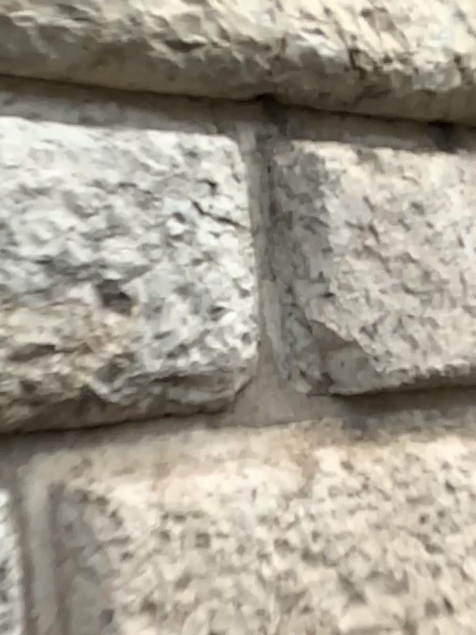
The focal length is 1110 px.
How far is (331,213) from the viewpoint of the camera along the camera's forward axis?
1.50m

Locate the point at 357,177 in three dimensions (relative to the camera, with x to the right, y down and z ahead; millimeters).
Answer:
(162, -190, 1529)

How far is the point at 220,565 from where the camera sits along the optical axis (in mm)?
1280

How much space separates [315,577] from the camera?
1352 millimetres

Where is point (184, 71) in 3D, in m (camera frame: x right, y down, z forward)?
(-0.07, -0.31, 1.44)

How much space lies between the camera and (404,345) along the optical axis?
1554 millimetres

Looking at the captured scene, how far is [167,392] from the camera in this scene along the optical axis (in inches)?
53.1

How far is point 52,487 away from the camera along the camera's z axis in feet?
4.08

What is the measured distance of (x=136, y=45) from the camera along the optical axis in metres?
1.39

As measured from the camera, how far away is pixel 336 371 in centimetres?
152

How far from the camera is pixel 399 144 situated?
1.71 metres
